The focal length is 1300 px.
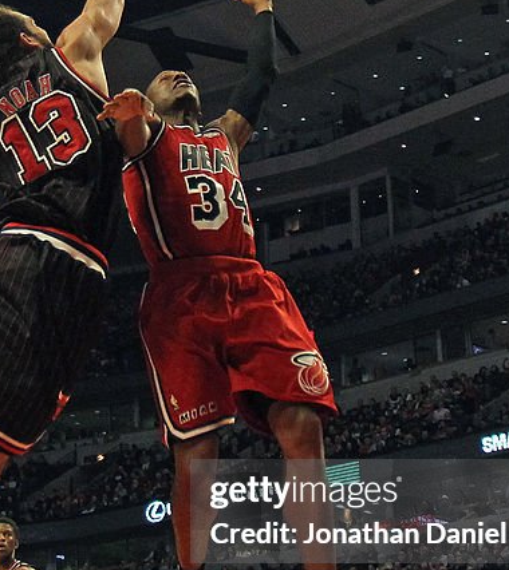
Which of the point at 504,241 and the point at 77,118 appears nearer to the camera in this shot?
the point at 77,118

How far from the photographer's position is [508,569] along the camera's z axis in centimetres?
2185

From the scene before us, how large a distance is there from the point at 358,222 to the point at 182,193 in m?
31.0

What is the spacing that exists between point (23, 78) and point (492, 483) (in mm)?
23723

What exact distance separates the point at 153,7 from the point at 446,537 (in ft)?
49.3

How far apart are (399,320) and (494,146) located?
6001 millimetres

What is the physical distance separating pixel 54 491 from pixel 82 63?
31.9 metres

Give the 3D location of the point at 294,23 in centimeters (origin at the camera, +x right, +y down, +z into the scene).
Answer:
(97, -656, 3270)

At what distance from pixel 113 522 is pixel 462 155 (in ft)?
44.1

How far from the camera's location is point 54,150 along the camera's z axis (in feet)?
14.8

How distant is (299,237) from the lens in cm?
3732

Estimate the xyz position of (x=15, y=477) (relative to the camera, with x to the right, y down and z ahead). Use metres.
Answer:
(-6.55, 5.28, 35.14)

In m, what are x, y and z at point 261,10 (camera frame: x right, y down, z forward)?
(0.03, -1.24, 5.85)

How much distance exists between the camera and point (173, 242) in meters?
5.33

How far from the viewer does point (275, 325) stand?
16.7 feet

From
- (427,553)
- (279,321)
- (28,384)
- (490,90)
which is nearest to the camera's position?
(28,384)

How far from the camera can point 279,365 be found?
5029mm

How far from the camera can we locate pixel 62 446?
36901mm

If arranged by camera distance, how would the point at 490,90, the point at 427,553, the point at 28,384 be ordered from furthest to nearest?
the point at 490,90 → the point at 427,553 → the point at 28,384

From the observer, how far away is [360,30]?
106 ft

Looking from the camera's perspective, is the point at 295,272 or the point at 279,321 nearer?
the point at 279,321

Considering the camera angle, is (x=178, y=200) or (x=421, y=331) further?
(x=421, y=331)

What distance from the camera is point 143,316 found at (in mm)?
5383
